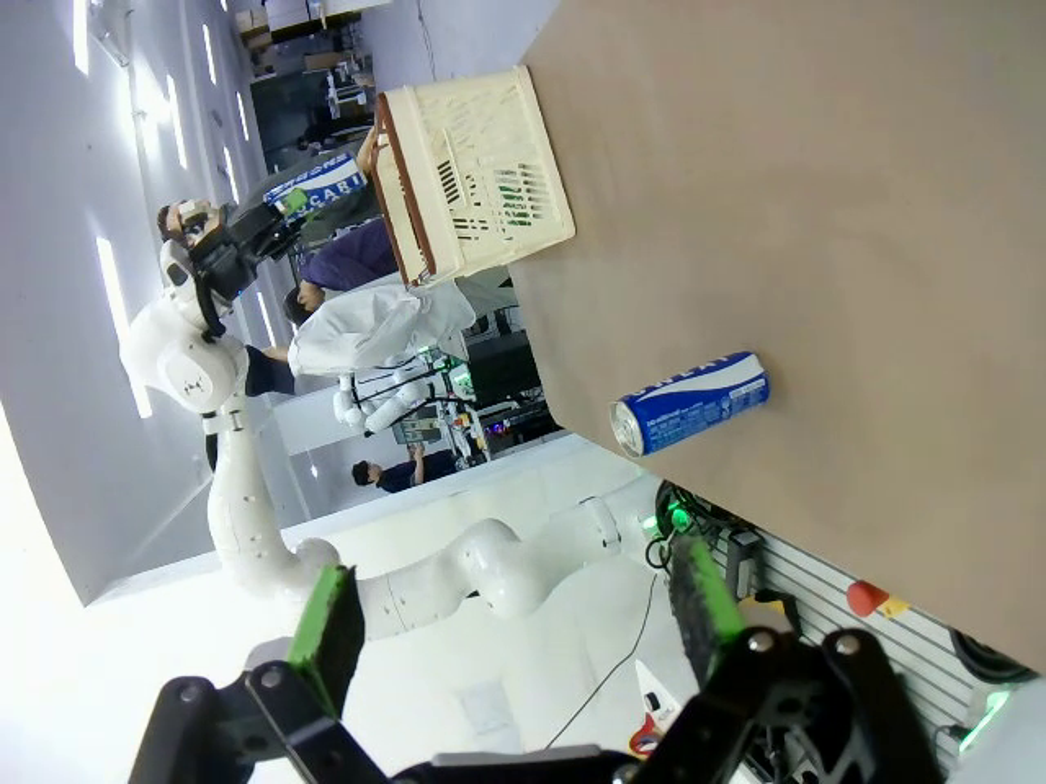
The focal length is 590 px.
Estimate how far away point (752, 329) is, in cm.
47.6
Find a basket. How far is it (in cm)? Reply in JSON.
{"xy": [466, 175], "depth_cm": 71.1}
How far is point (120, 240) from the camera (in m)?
3.02
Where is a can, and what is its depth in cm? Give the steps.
Location: (706, 396)
Opposite edges: (614, 434), (764, 372)
Apparent size = √((764 - 614)² + (434 - 372)²) = 162 px
Actual size ≈ 14.0 cm
Depth = focal length · actual size / apparent size = 590 · 14.0 / 162 = 51.0 cm
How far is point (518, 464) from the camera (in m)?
1.92
